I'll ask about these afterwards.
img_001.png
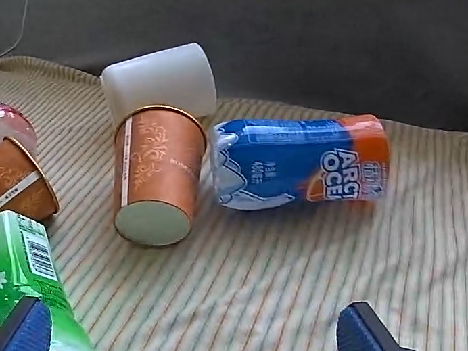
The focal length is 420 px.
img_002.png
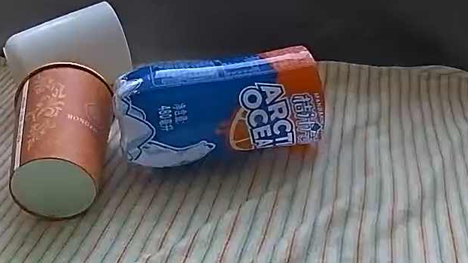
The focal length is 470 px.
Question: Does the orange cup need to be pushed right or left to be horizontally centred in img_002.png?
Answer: right

